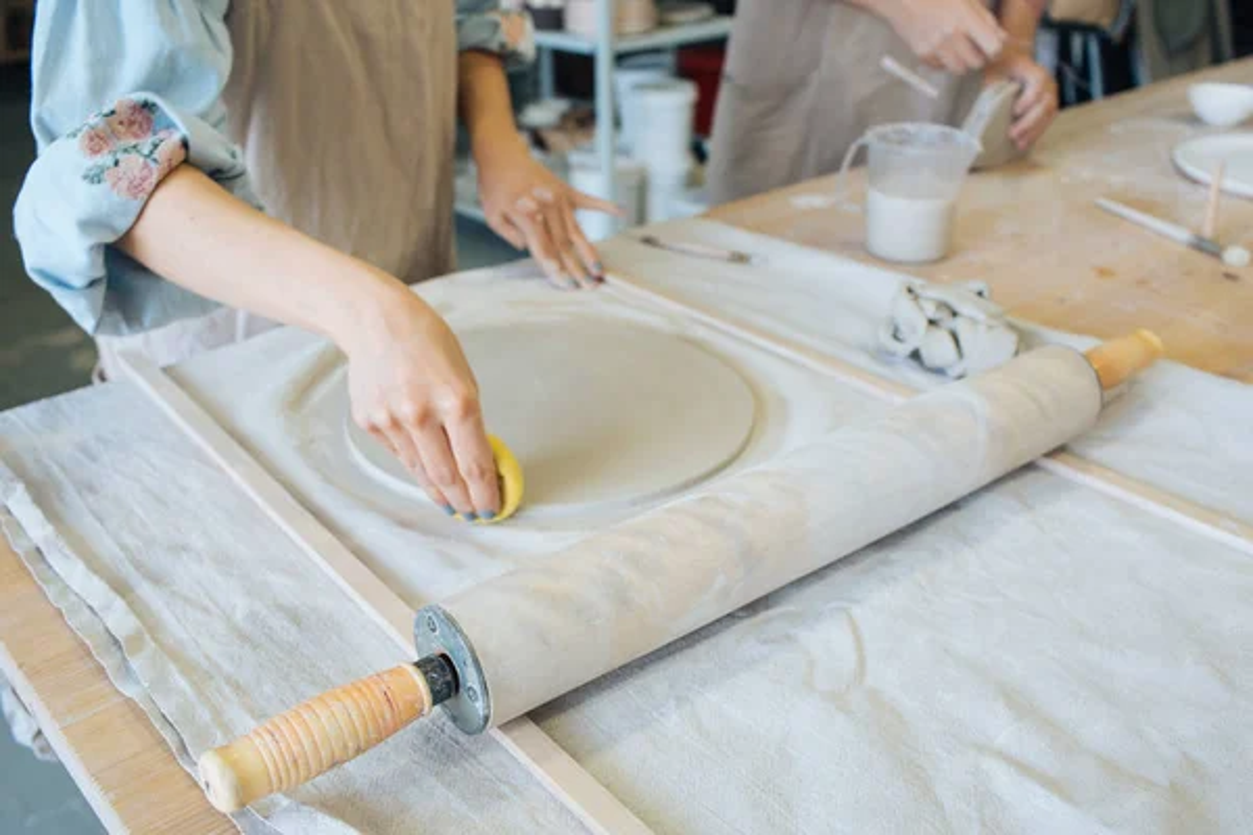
Q: Give your best guess for how wide the white plastic pitcher is. Measure in m. Round it.
A: About 0.11 metres
Q: Which is farther from the spot the photo was taken from, the round clay disc or the pottery tool on table located at <686, 566>?
A: The round clay disc
Q: please estimate depth for the yellow sponge
Measure in m. Round it.
A: About 1.01 metres
Q: What's the real length of the round clay disc, longest dimension, in m? Round it.
A: About 0.28 metres
Q: From where this photo was taken, how far away is the white plastic pitcher, in m? Round it.
A: About 1.44 metres
